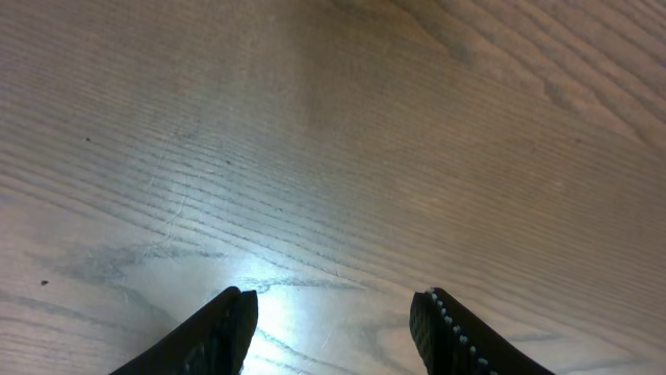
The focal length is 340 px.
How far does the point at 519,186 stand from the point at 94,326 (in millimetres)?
335

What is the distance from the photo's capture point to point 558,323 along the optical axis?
1.001 feet

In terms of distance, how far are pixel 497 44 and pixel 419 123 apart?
0.076 m

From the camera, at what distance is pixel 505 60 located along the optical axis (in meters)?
0.237

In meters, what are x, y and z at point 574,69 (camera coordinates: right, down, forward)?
(0.177, -0.088, 0.247)

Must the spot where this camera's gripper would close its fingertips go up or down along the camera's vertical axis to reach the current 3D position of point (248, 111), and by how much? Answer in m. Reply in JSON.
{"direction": "up", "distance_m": 0.083}

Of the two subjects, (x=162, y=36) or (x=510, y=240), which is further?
(x=510, y=240)

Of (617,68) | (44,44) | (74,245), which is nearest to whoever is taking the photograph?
(44,44)

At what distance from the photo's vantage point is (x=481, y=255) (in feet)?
0.901

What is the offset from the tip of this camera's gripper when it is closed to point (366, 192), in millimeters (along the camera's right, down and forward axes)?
(24, -31, 151)

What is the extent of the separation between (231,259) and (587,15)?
309 millimetres

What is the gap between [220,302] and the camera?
0.269ft

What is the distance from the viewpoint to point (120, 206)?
22.3cm

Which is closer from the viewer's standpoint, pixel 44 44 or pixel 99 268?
pixel 44 44

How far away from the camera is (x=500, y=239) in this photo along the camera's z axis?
0.273 m

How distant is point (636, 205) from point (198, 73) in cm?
36.1

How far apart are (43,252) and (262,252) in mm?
144

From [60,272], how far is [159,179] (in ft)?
0.312

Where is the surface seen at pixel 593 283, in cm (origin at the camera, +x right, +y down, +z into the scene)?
(23.2, 8.6, 30.0)

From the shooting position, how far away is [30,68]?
0.196 m

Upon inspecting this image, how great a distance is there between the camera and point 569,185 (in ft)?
0.889

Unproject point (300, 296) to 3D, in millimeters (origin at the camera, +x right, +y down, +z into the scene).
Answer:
(-27, 83, 259)

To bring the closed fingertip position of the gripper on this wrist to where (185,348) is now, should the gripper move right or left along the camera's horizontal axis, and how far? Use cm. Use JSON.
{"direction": "left", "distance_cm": 2.7}

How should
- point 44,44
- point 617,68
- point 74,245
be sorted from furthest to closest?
1. point 617,68
2. point 74,245
3. point 44,44

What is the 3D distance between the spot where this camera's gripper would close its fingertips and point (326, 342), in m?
0.200

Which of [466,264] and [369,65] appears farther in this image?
[466,264]

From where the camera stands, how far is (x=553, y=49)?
24.0 centimetres
